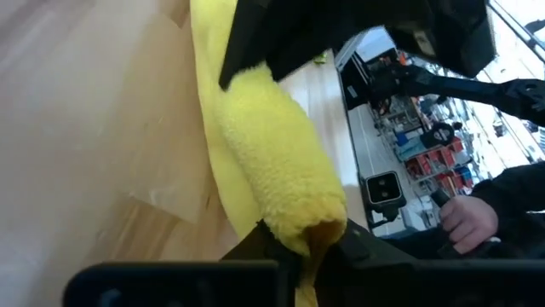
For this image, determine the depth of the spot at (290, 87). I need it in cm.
32.1 cm, roughly.
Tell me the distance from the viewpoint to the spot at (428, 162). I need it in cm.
Depth: 330.6 cm.
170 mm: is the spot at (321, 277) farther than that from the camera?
no
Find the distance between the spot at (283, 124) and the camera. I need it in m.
Depth: 0.089 m.
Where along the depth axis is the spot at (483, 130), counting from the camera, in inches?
I'd say 127.3 in.
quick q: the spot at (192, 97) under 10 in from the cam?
yes
